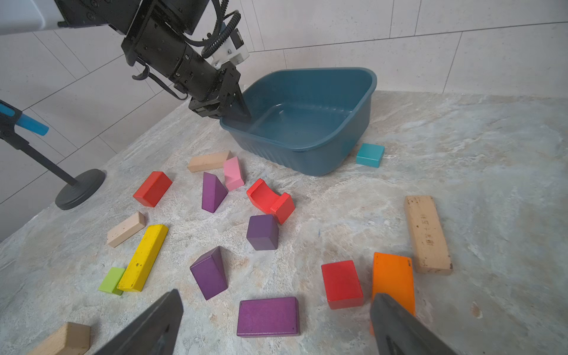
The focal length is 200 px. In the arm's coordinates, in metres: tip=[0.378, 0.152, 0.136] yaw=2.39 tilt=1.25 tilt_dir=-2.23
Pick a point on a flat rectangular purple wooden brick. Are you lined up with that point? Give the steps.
Flat rectangular purple wooden brick: pixel (267, 316)
Where the gripper would land, going straight down: (315, 344)
Error right in the image: about -0.041 m
Error up in the image: about 0.019 m
Image right, in the arm's axes = (cos(yaw), sin(yaw)) = (cos(2.39), sin(2.39)) = (-0.731, 0.683)
Image up, in the arm's axes = (-sin(yaw), cos(yaw)) = (-0.683, -0.731)
Move = error right * image right + error up * image up = -0.041 * (-0.731, 0.683) + 0.019 * (-0.683, -0.731) = (0.017, -0.042) m
Target = tip + move = (0.378, 0.152) + (0.017, -0.042) = (0.395, 0.110) m
Length of the move = sqrt(0.017^2 + (-0.042)^2) = 0.045 m
Lined up (within 0.02 m)? 0.045 >= 0.02, so no
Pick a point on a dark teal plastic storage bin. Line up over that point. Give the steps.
Dark teal plastic storage bin: pixel (307, 154)
Where the gripper would land, going straight down: (315, 344)
Error right in the image: about 0.022 m (measured in the arm's xy plane; from this camera angle, the point appears left of the landing spot)
Error up in the image: about 0.168 m
Image right, in the arm's axes = (cos(yaw), sin(yaw)) = (cos(2.39), sin(2.39)) = (-0.731, 0.683)
Image up, in the arm's axes = (-sin(yaw), cos(yaw)) = (-0.683, -0.731)
Move = error right * image right + error up * image up = 0.022 * (-0.731, 0.683) + 0.168 * (-0.683, -0.731) = (-0.131, -0.108) m
Target = tip + move = (0.378, 0.152) + (-0.131, -0.108) = (0.247, 0.044) m
Length of the move = sqrt((-0.131)^2 + (-0.108)^2) = 0.170 m
Already lined up (within 0.02 m)? 0.170 >= 0.02, so no
